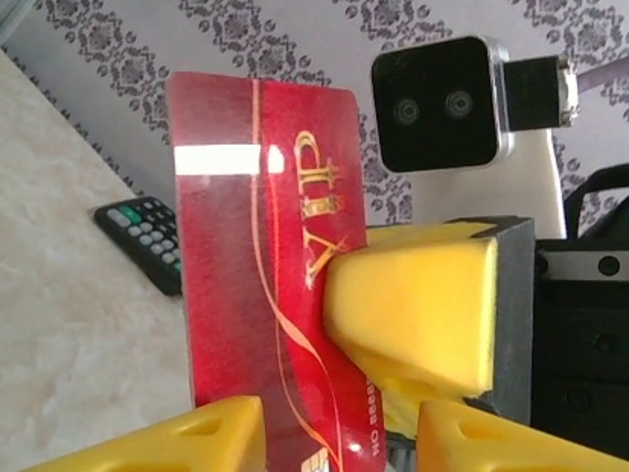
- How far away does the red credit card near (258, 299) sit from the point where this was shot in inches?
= 4.0
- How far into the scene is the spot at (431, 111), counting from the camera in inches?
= 7.5
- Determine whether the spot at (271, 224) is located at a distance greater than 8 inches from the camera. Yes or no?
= no
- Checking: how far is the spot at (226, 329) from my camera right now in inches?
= 3.8
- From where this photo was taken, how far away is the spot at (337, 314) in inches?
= 4.5
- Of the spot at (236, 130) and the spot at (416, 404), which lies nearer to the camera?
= spot at (236, 130)
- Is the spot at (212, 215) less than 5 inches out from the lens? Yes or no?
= yes
